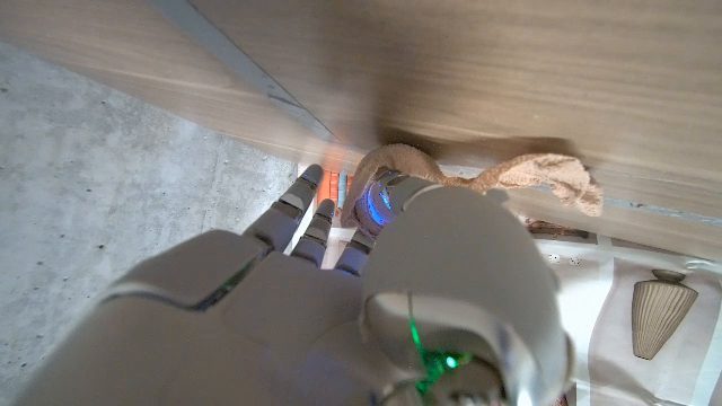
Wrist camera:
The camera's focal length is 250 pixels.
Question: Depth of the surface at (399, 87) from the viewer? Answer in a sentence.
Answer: The surface at (399, 87) lies at roughly 9.8cm from the camera.

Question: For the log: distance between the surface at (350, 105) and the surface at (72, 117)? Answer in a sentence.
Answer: The actual distance between the surface at (350, 105) and the surface at (72, 117) is close to 27.3cm.

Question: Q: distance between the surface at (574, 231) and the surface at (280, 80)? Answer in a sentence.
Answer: The Euclidean distance from the surface at (574, 231) to the surface at (280, 80) measures 48.7cm.

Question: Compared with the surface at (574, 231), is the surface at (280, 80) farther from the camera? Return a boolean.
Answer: False

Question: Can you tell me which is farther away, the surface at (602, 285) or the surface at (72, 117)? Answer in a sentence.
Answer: Between the surface at (72, 117) and the surface at (602, 285), the one that lies farther from the camera is the surface at (602, 285).

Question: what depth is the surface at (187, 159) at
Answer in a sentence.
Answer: Along the camera's viewing axis, the surface at (187, 159) is 33.7cm out.

